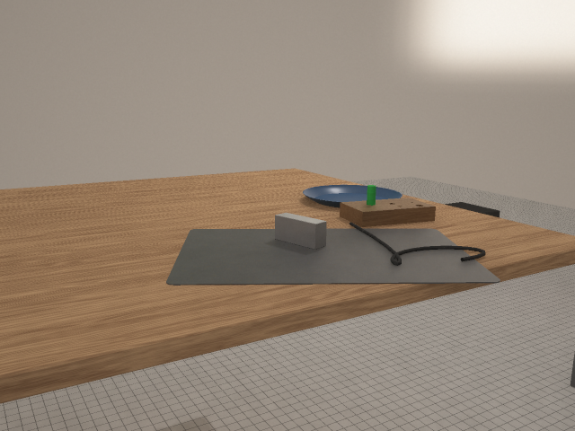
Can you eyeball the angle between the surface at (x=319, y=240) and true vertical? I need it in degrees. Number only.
0

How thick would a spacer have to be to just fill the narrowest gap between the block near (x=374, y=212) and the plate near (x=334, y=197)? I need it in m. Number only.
0.02

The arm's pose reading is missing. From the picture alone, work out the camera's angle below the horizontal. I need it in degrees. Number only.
13

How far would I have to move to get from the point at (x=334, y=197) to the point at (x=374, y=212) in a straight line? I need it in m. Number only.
0.28

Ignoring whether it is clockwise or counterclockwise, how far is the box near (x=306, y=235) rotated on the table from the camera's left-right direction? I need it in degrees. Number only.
43

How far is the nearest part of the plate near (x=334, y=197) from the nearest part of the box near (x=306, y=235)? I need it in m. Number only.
0.25

